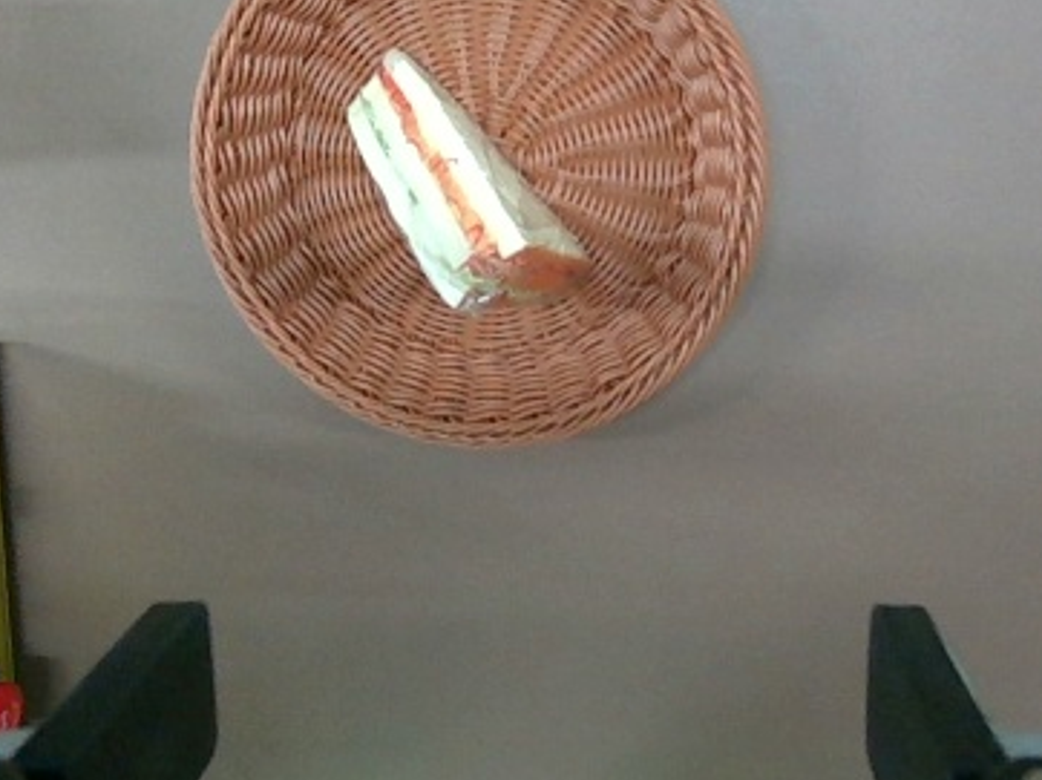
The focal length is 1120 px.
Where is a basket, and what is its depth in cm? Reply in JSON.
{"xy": [551, 12], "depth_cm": 58.6}
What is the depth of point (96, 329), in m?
0.643
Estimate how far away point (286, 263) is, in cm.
60.6
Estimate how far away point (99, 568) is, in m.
0.675
